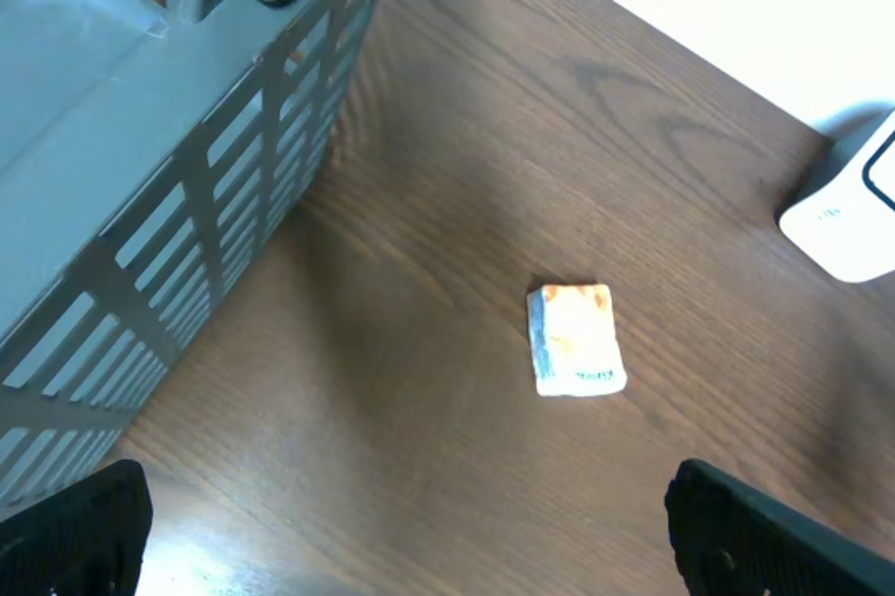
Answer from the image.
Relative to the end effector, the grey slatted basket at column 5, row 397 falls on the left.
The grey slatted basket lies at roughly 12.9 centimetres from the camera.
